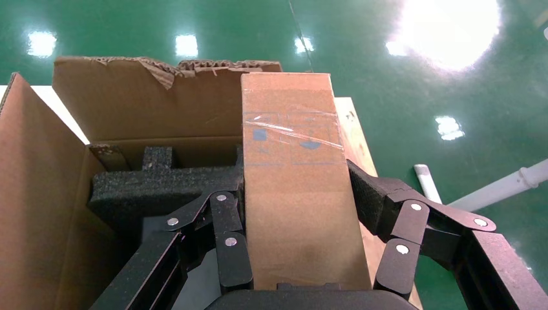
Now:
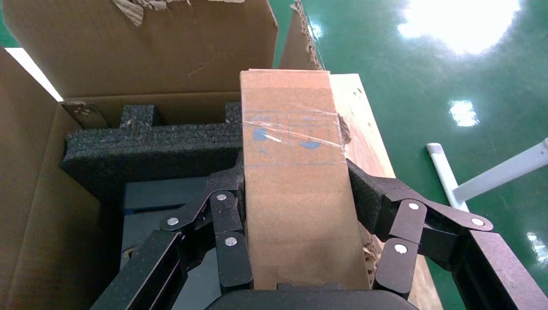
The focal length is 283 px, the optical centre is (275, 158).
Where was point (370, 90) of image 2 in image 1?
[362, 112]
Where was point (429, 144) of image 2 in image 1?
[416, 166]
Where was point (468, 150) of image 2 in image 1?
[453, 171]
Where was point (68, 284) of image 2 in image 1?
out of view
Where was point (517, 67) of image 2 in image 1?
[497, 92]
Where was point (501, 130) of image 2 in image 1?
[482, 152]
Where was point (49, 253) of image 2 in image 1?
[78, 288]
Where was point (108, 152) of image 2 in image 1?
[132, 194]
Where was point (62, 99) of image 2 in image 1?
[89, 142]
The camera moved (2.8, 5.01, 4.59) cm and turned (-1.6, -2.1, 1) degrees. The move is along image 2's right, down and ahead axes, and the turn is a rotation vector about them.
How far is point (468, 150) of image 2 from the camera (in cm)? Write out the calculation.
Same point in image 1: (453, 171)
Lens distortion: small
Without the rotation = (453, 171) rotated by (1.6, 2.1, -1) degrees = (468, 160)
Disparity in y = 160 - 150 = 10 px
Pixels from centre = 160 - 158 = 2 px
Depth = (focal length * move down - pixels from centre * move ahead) / disparity = (283 * 5.01 - 2 * 4.59) / 10 = (1417.83 - 9.18) / 10 = 1408.65 / 10 = 140.9 cm
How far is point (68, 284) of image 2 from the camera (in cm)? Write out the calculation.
Same point in image 1: out of view, so can't triangulate
Estimated depth ≈ 35.4 cm
